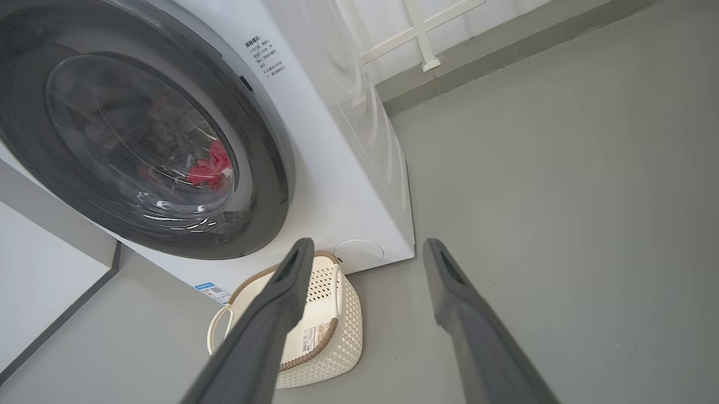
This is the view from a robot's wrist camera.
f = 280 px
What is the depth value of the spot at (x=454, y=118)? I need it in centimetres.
98.4

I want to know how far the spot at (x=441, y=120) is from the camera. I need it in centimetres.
101.5

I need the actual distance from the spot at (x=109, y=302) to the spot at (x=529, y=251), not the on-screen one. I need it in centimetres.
186.0

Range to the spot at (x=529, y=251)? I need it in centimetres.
53.7

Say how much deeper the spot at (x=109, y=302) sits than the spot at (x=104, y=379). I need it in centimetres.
44.3

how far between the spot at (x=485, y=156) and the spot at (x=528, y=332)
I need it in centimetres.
50.2

